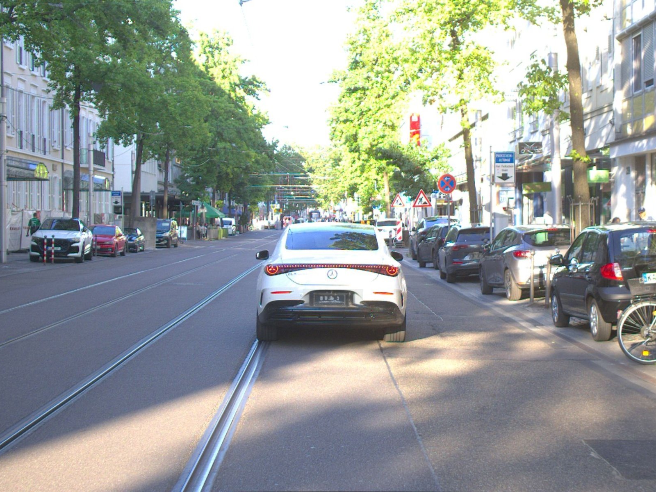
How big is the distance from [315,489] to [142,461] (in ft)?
4.69

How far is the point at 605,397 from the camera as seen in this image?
12.5 meters

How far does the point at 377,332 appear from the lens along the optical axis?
53.7 feet

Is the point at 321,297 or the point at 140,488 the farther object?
the point at 321,297

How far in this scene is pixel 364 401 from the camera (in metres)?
11.8

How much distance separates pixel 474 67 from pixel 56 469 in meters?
31.4

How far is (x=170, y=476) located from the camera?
8.22 m

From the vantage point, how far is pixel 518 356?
52.8 ft

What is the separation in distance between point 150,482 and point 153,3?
1313 inches

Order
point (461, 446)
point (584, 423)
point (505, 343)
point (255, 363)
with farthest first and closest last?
point (505, 343) → point (255, 363) → point (584, 423) → point (461, 446)

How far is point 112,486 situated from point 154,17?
116 feet

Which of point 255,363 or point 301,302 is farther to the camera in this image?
point 301,302

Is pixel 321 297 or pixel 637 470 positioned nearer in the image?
pixel 637 470

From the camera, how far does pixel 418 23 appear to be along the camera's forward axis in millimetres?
42286

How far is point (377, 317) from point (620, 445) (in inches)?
252

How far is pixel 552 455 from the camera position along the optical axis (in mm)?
9170

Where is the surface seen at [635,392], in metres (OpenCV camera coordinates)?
(2.82, 1.34, 12.84)

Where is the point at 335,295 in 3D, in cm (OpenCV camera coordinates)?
(9, 56, 1592)

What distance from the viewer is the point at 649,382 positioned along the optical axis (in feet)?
45.5

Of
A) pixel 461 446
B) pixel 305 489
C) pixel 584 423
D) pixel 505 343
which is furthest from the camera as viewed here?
pixel 505 343

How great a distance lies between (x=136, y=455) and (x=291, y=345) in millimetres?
7822

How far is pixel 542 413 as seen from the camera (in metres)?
11.2

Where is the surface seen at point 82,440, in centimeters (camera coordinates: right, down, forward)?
(-167, 131, 959)
